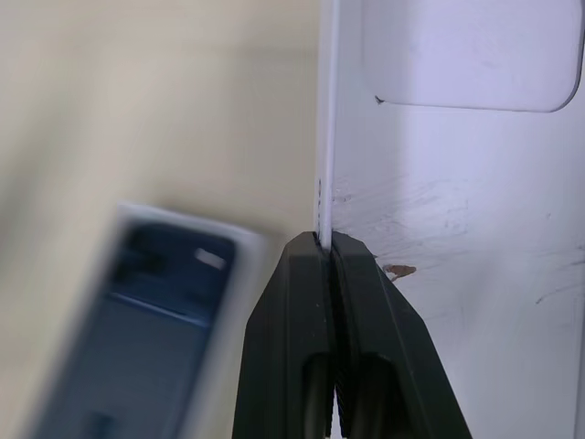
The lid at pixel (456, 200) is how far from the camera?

11.2 centimetres

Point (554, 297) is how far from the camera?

10.6 centimetres

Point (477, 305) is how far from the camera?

10.8 centimetres

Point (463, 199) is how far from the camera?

11.2 centimetres

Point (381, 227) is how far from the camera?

10.9 centimetres

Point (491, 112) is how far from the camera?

11.9 centimetres

